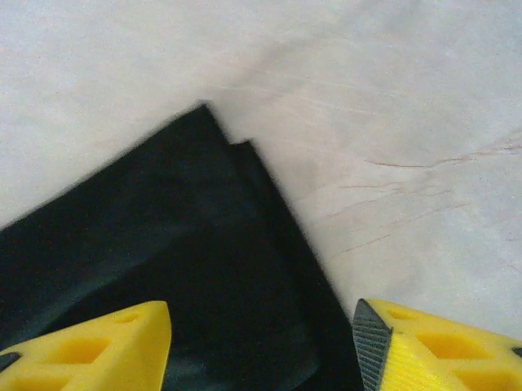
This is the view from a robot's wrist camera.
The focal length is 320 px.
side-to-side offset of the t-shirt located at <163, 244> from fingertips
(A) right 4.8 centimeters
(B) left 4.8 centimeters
B
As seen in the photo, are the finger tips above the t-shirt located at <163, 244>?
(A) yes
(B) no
B
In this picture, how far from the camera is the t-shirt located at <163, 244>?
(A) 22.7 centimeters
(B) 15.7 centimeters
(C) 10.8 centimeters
B
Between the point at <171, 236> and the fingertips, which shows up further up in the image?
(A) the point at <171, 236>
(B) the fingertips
A
